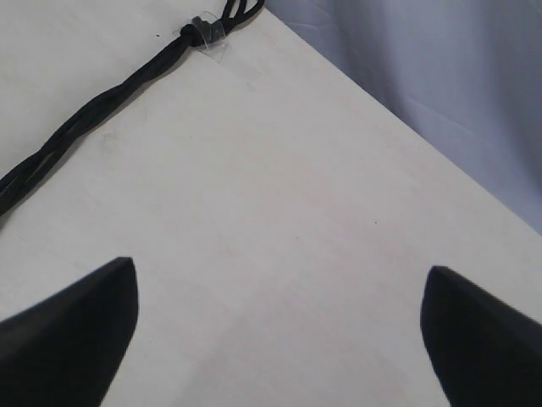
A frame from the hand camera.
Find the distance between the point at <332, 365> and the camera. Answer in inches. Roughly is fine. 14 inches.
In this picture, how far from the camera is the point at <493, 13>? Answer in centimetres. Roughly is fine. 70 centimetres.
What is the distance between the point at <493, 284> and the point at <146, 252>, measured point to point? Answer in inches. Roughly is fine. 14 inches.
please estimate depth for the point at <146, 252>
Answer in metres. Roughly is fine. 0.34 metres.
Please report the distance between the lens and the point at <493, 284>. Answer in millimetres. 458 millimetres.
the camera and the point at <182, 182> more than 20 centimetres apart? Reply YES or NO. YES.
